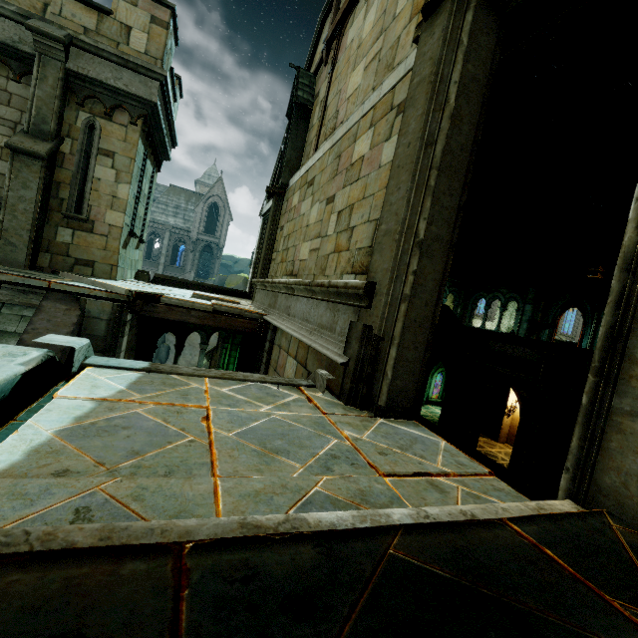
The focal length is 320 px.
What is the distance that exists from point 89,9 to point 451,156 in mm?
8795

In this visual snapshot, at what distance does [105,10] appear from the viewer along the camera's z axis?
22.6ft

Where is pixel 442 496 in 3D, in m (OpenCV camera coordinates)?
(0.76, 1.11, 1.98)

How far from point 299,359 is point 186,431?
2803mm

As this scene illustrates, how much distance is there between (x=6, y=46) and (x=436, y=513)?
1061 centimetres

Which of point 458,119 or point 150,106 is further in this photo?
point 150,106

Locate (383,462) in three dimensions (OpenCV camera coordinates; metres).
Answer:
(0.45, 1.00, 2.24)

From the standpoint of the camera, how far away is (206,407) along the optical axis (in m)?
2.60

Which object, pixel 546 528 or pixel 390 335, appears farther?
pixel 390 335

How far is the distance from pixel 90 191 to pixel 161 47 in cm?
373

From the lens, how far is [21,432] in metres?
1.75

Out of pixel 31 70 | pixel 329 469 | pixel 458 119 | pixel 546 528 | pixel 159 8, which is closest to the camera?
pixel 546 528

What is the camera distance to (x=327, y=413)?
3.02m

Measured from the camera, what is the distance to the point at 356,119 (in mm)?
5934

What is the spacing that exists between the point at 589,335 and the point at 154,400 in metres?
16.2

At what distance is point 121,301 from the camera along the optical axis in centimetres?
625

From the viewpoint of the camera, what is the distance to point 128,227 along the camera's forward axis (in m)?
8.22

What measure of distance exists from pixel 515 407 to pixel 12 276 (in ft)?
62.4

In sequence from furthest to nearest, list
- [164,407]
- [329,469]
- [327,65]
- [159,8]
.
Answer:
[327,65], [159,8], [164,407], [329,469]

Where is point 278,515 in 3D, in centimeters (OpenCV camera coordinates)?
(-13, 61, 99)

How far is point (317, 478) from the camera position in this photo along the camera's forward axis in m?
1.85

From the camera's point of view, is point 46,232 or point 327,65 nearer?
point 46,232

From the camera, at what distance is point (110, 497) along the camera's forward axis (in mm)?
1355
